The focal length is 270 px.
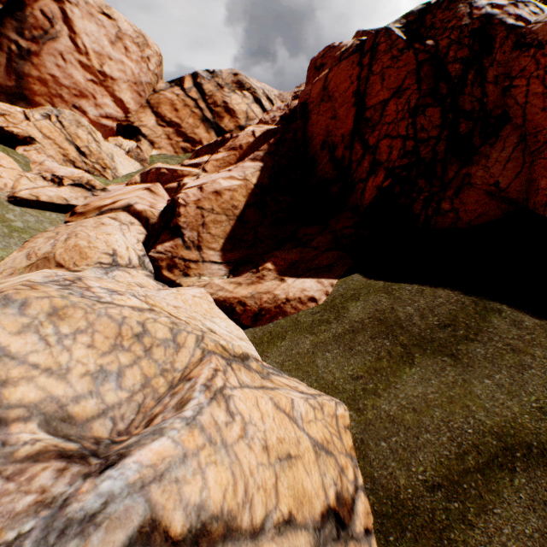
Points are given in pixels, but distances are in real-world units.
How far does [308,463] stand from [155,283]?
981 cm

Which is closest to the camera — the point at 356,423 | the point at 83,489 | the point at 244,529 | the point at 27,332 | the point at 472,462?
the point at 83,489

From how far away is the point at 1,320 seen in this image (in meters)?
3.61

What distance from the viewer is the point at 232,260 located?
46.7 feet

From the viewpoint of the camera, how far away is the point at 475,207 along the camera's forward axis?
1256 cm

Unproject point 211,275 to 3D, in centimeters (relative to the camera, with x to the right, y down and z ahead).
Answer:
(-304, 10, 1344)

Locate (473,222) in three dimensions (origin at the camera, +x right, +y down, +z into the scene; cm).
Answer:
(899, -228, 1227)

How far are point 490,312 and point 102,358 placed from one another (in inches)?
411

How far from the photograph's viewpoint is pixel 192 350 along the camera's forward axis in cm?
515

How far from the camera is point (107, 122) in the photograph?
33.7 metres

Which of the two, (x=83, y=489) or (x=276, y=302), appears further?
(x=276, y=302)

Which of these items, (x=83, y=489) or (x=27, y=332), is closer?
(x=83, y=489)

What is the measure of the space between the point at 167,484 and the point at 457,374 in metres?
7.99

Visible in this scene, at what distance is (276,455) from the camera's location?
432cm

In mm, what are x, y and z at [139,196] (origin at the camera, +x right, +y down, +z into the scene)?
(-8245, -4768, 16859)

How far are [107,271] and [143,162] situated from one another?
79.4 ft

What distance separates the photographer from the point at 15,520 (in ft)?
7.39

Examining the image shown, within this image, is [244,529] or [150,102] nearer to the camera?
[244,529]

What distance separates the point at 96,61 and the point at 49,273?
39.1 m

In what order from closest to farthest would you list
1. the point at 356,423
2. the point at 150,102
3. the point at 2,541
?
the point at 2,541 → the point at 356,423 → the point at 150,102

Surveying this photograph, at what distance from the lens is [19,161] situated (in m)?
18.5

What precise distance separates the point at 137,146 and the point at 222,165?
60.6 feet

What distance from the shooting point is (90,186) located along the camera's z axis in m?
18.6
